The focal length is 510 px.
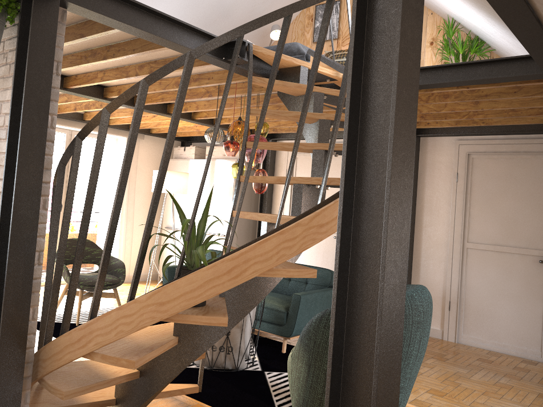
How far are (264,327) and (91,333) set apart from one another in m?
2.79

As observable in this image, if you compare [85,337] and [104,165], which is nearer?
[85,337]

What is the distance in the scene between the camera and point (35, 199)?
8.09 feet

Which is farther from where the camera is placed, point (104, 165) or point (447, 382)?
point (104, 165)

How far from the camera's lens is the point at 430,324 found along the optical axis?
3136mm

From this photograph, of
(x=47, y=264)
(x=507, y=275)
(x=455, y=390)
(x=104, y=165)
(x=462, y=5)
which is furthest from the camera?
(x=104, y=165)

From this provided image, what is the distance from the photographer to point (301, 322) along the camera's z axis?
480 centimetres

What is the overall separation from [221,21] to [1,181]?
4803mm

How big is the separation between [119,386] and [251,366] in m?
1.63

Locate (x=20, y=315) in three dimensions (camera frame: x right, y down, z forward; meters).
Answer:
(-1.21, 0.54, 2.45)

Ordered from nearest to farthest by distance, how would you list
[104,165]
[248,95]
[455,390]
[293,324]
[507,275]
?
[248,95] → [455,390] → [293,324] → [507,275] → [104,165]

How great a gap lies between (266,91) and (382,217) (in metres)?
1.24

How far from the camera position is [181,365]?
8.91ft

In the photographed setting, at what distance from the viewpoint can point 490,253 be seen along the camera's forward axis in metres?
5.64

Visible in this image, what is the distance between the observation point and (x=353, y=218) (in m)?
1.33

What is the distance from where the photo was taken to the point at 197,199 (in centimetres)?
228

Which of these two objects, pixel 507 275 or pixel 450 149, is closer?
pixel 507 275

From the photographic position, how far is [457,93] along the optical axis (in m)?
4.24

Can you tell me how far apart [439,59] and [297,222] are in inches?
180

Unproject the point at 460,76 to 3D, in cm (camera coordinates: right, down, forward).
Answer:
(135, -91, 361)

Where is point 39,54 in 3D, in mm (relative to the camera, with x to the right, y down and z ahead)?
(-1135, -729, 2429)

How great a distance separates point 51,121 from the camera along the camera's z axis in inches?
103

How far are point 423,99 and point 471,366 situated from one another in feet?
8.47
